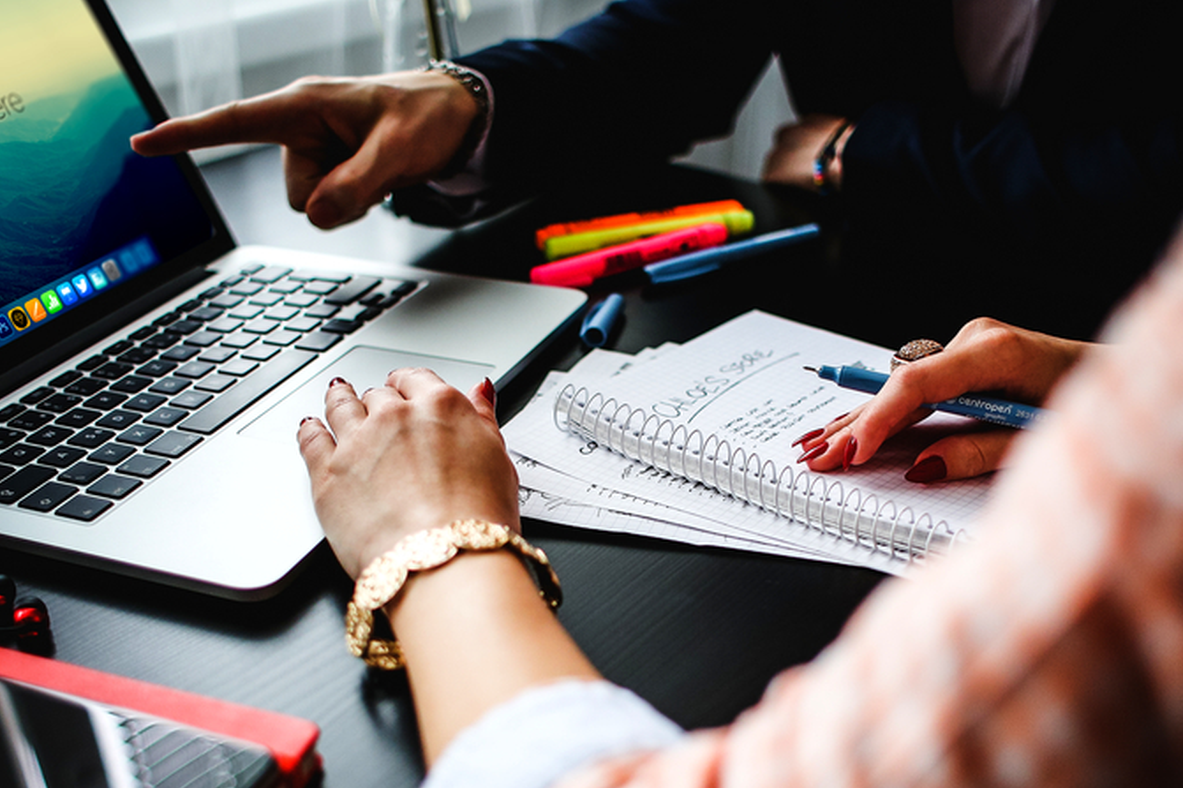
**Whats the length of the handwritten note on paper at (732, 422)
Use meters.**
0.205 m.

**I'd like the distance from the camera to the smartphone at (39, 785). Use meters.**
0.326 m.

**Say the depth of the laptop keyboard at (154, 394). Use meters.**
0.524 m.

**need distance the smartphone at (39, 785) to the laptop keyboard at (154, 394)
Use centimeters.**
24.3 cm.

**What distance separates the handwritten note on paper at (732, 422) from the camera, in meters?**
0.518 m.

